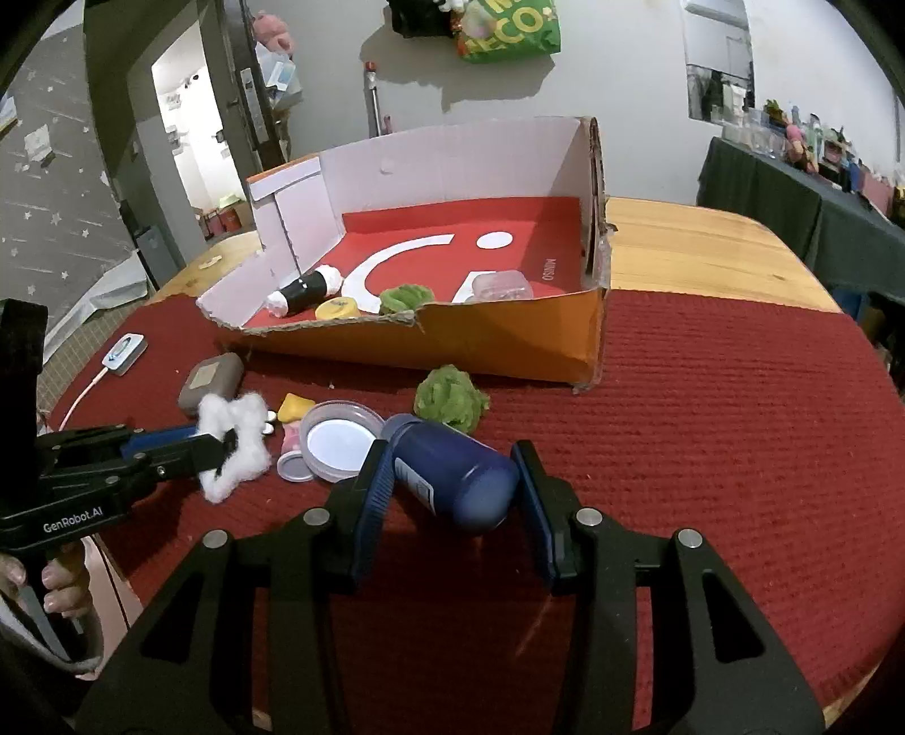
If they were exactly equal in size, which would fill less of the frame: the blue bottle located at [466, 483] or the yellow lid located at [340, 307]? The yellow lid.
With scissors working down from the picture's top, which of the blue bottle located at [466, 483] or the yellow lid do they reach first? The yellow lid.
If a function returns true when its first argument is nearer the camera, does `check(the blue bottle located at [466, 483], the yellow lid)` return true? Yes.
